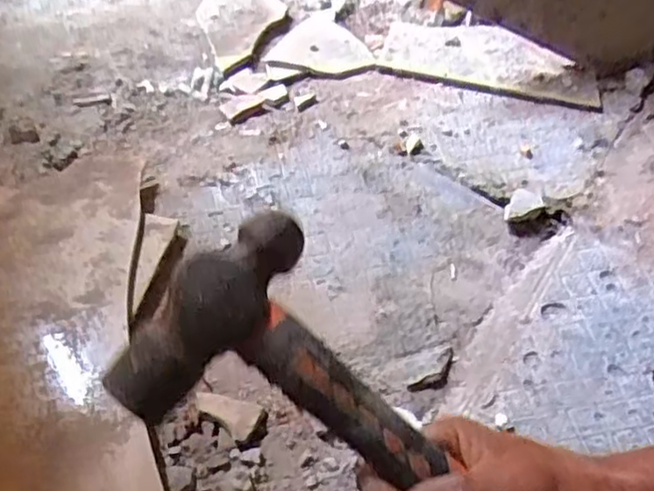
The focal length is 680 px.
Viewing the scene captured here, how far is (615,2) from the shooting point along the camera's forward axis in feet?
2.62

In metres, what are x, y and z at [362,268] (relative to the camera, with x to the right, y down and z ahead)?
(0.033, 0.023, 0.669)

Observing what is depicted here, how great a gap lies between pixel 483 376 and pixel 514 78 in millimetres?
394

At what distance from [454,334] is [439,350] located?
0.02 metres

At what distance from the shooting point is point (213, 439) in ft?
1.75

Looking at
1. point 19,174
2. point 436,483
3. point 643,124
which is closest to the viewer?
point 436,483

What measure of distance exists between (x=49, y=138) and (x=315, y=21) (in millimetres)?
369

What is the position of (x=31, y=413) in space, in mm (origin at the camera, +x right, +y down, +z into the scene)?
(-235, 133, 512)

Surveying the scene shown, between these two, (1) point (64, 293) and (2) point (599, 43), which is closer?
(1) point (64, 293)

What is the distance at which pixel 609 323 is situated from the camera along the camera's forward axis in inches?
25.02

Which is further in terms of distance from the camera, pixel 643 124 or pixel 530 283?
pixel 643 124

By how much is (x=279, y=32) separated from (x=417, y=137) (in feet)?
0.81

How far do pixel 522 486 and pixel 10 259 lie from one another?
50.6cm

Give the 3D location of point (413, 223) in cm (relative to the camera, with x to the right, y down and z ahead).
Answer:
(8.5, -2.1, 70.3)

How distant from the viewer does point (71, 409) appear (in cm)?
51.5

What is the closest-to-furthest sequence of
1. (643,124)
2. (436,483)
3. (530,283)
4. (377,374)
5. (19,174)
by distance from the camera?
(436,483) < (377,374) < (530,283) < (19,174) < (643,124)

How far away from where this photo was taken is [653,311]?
0.65m

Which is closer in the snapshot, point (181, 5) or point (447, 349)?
point (447, 349)

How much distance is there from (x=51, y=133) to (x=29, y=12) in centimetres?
28.6

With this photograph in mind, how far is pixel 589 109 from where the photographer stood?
817 mm

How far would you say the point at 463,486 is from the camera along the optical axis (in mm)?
287

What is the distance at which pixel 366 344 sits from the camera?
2.005 ft

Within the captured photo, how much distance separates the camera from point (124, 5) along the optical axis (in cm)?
96.0
